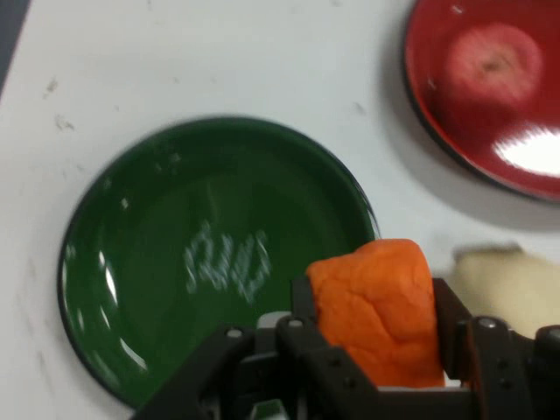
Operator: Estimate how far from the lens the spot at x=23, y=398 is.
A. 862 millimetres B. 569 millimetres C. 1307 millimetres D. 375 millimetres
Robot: D
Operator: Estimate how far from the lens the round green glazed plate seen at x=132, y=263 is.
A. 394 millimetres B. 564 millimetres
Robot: A
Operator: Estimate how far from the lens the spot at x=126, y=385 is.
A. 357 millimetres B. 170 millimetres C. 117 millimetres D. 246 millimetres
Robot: A
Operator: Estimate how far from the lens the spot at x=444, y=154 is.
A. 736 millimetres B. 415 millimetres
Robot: B
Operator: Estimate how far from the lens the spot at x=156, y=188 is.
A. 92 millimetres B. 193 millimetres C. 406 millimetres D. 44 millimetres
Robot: C
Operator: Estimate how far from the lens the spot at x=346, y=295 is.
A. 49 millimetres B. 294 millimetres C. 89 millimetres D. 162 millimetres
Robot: D
